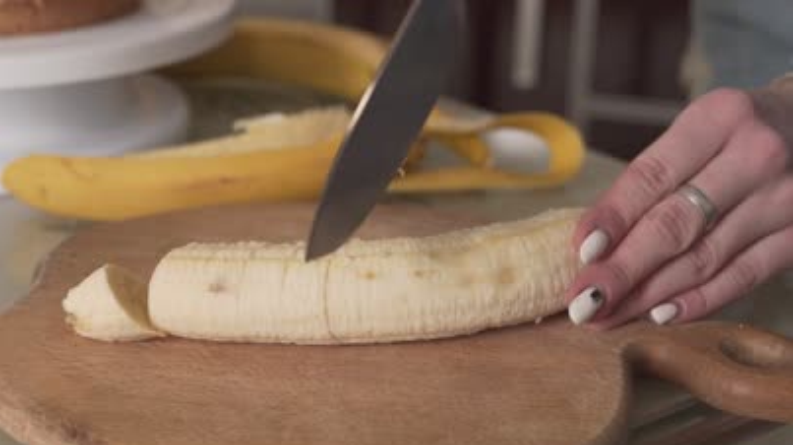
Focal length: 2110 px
Depth to the yellow banana peel at x=282, y=138, please.

Around 0.824 m

Depth to the peeled banana at x=368, y=284, please.

Around 0.673 m

what length is the peeled banana at x=368, y=284

Around 0.161 m

gripper aperture needed for the peeled banana at x=368, y=284?

Around 0.032 m

